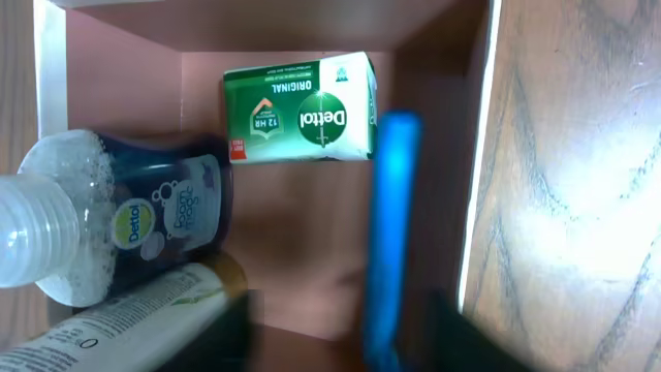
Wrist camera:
- Turn the image a quarter turn anticlockwise: which of the bottle at <116, 203> or the green packet at <300, 104> is then nearer the left-hand edge?
= the green packet
- Should a gripper that must stay clear of the bottle at <116, 203> avoid moving left from the green packet at <300, 104>, as seen by the camera?
= yes
- If I want a cropped picture showing the green packet at <300, 104> without the bottle at <116, 203>, should I cut from the left or right side?
= left
